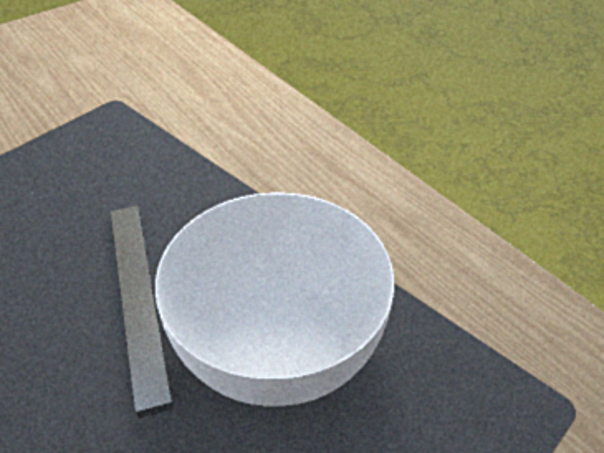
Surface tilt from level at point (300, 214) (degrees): 85 degrees
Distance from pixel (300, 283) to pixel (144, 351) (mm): 130 mm
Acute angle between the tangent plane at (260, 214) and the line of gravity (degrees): 5 degrees
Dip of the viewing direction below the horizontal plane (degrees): 46 degrees
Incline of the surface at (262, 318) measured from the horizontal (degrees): 0 degrees
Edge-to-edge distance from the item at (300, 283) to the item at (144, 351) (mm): 21 mm
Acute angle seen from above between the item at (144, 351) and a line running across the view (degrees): 72 degrees
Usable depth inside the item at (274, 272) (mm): 72 mm
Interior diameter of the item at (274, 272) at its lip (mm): 153 mm
